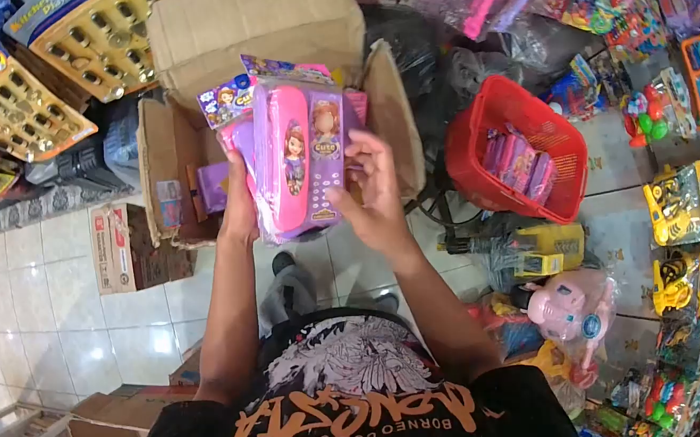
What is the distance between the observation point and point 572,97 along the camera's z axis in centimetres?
106.1

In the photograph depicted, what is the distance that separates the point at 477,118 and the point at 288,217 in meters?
0.579

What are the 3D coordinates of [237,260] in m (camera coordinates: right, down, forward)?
(-0.143, 0.055, 0.400)

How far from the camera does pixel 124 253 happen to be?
0.819 meters

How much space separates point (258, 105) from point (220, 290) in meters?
0.236

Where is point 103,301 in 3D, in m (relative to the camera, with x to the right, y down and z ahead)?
(-1.219, 0.427, 1.260)

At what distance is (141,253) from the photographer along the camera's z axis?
0.873 meters

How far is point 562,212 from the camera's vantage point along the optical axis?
2.808 ft

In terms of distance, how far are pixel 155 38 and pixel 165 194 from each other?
0.978ft

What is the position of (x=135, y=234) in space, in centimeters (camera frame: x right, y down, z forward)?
(-65.0, 5.0, 84.7)

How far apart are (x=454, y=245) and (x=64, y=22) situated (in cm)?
154.1

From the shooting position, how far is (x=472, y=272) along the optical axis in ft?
5.006

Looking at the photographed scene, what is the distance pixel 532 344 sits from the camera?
3.835 ft

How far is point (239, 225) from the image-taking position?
15.40 inches

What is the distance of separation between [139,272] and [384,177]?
868 millimetres

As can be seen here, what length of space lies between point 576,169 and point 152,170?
1.085 metres

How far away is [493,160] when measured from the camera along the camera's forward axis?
0.868 metres

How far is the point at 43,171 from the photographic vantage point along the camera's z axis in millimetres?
924
